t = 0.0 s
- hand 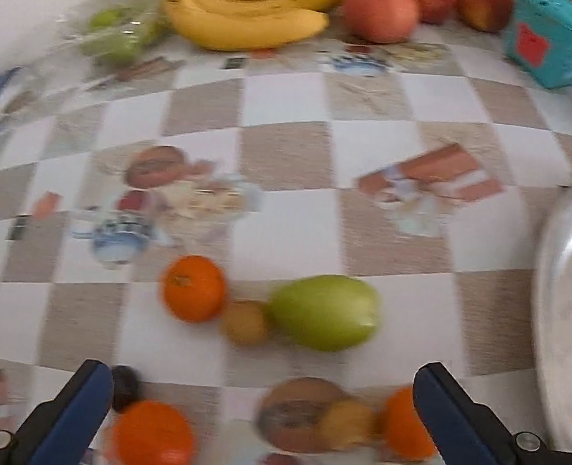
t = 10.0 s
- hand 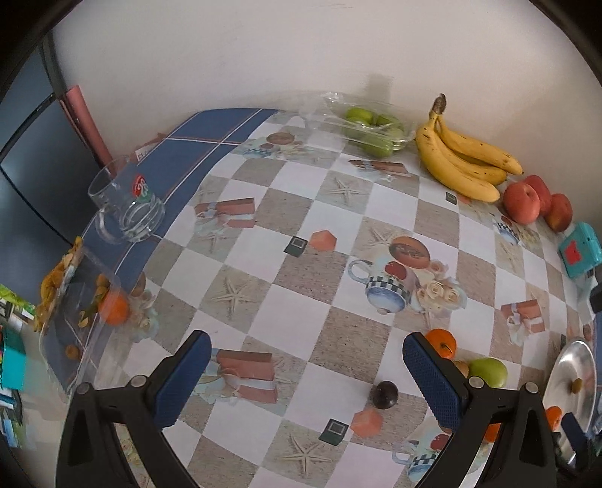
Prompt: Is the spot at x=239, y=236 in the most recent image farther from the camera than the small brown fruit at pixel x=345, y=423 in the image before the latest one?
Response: yes

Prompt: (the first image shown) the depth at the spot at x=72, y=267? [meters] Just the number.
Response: 0.225

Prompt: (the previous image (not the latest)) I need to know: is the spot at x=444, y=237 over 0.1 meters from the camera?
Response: yes

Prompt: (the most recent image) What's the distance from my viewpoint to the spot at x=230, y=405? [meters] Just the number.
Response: 0.188

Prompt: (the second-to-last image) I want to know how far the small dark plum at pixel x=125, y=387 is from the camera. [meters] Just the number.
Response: 0.162

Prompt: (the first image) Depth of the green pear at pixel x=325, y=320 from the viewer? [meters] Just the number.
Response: 0.159

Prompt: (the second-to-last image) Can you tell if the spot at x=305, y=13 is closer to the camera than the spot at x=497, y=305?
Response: no

